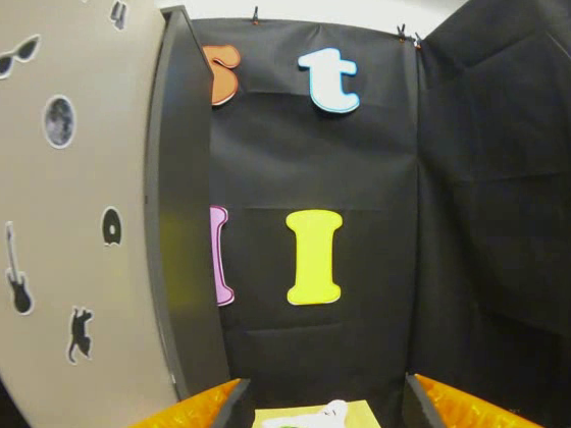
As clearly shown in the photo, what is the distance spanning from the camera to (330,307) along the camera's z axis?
0.88 m

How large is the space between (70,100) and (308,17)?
1007mm

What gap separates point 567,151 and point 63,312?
75.8 centimetres

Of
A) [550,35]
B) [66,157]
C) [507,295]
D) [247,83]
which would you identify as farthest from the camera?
[247,83]

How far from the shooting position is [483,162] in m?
0.68

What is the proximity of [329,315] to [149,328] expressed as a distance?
0.64m

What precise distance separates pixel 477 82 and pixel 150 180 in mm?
800

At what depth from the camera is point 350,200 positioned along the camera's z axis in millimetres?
902

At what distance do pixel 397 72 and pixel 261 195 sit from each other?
65.0cm

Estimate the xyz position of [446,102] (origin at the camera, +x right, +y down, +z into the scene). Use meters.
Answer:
(0.456, -0.382, 0.824)

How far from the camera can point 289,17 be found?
0.92 m

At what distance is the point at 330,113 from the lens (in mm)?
906

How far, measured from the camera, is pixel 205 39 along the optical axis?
0.86 meters

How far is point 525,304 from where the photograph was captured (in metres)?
0.53

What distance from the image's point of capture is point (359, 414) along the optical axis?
649 mm

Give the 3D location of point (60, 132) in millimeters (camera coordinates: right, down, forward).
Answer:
(-172, -72, 199)

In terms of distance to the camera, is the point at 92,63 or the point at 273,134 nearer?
the point at 92,63

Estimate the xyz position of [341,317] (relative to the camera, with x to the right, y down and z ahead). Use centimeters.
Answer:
(15.6, 33.8, 88.7)

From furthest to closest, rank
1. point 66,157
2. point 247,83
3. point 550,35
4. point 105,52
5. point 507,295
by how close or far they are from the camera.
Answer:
point 247,83 → point 507,295 → point 550,35 → point 105,52 → point 66,157

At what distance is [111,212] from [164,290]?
0.13m

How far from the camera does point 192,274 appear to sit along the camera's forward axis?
496 mm

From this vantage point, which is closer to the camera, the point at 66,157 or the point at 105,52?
the point at 66,157

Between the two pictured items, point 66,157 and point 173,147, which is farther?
point 173,147
